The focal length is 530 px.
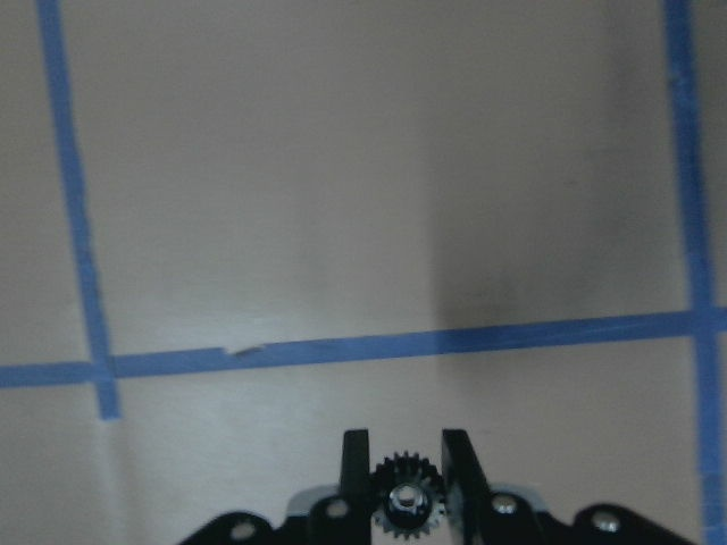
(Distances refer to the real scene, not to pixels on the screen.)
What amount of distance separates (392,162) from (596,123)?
80 mm

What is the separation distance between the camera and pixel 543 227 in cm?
20.8

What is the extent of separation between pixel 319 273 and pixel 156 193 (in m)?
0.08

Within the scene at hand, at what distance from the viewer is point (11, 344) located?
23.1cm

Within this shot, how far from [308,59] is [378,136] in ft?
0.14

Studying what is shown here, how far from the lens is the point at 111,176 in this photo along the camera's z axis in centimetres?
22.0

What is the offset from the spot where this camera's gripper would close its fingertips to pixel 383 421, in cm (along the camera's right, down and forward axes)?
(-0.4, 0.4, 6.0)

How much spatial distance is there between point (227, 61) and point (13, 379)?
0.548 feet

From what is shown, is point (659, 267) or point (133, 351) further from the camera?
point (133, 351)

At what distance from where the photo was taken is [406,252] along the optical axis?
213 mm

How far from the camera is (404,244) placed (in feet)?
0.70

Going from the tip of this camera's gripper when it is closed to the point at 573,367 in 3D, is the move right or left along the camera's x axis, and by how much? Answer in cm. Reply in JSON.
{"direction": "right", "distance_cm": 7.1}

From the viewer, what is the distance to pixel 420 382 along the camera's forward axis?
0.22m

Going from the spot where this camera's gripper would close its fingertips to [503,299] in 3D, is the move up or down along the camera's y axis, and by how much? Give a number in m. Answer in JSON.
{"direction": "up", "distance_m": 0.047}

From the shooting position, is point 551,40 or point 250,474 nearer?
point 551,40

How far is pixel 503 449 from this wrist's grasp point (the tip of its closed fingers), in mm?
73

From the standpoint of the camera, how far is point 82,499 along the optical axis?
9.24 inches

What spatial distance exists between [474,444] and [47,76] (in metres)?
0.23

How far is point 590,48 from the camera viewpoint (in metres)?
0.20

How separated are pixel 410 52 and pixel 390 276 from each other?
0.289ft

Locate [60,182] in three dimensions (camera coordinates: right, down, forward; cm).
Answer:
(-12.9, -3.8, 22.2)

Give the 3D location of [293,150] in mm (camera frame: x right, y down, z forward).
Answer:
(-29, -49, 213)

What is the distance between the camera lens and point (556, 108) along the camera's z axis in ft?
0.67

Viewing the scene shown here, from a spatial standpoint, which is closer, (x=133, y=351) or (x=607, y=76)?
(x=607, y=76)

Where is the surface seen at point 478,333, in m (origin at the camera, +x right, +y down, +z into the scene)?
(0.046, 0.025, 0.213)
